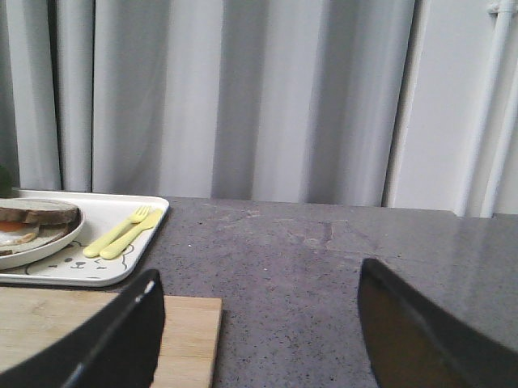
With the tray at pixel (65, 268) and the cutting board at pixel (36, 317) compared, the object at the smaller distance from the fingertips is the cutting board.
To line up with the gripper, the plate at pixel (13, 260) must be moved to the right in this image.
